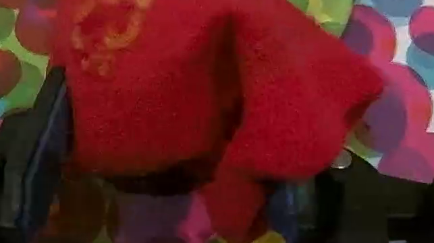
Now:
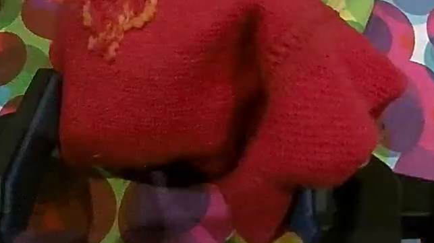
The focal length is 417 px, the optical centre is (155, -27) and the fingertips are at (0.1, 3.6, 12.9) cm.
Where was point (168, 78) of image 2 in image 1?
[154, 89]
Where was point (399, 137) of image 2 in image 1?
[382, 137]
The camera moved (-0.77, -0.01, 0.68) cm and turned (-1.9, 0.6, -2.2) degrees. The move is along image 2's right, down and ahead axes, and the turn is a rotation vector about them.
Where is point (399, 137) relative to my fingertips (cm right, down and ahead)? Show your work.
In image 1: (382, 137)
Lens distortion: too large to triangulate
Estimated depth ≈ 11.0 cm
Right of the camera ≈ 7.9 cm
Down from the camera ≈ 5.3 cm
From the fingertips = (right, down, depth) - fingertips = (7.9, 5.3, 11.0) - (0.1, 3.6, 12.9) = (7.8, 1.7, -1.9) cm
Between the fingers? no
